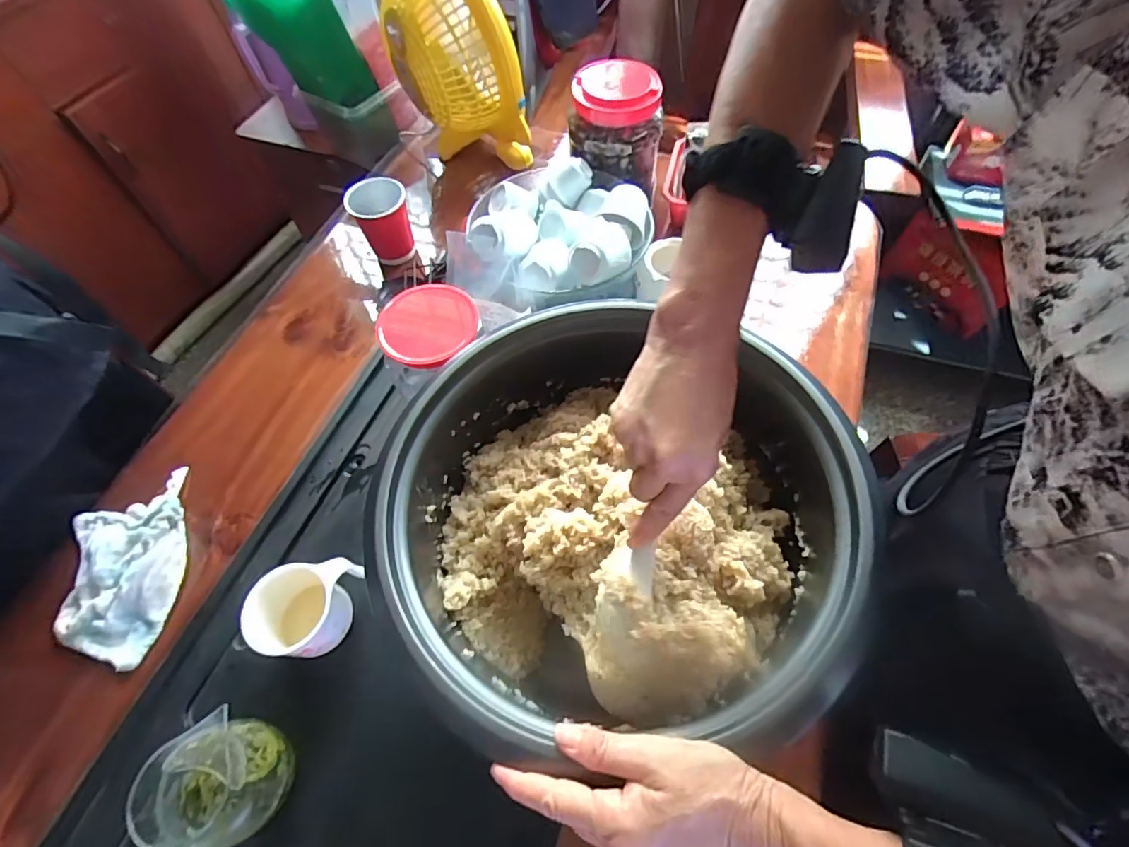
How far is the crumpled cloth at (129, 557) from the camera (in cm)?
50.1
